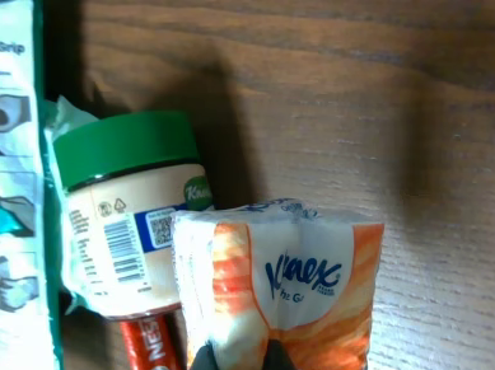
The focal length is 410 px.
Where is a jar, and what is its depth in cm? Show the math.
Position in the image: (130, 169)
Endpoints: (119, 116), (161, 310)
Size in the image = √((161 - 119)² + (310 - 116)²) = 198 px
Real size ≈ 8.1 cm
Depth = focal length × real size / size in the image = 410 × 8.1 / 198 = 16.8 cm
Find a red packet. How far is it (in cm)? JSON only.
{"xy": [150, 350], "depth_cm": 23.1}
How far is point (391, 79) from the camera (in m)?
0.166
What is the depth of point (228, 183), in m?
0.212
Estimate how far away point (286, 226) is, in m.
0.085
